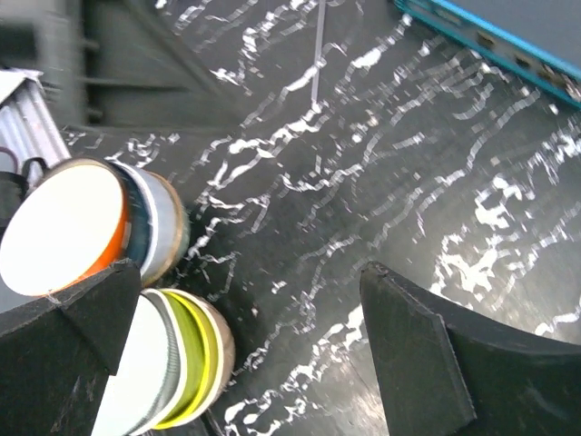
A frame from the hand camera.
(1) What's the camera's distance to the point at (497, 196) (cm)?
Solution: 33.8
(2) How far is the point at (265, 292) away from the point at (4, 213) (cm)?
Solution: 27.4
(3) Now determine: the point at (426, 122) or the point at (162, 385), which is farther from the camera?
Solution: point at (426, 122)
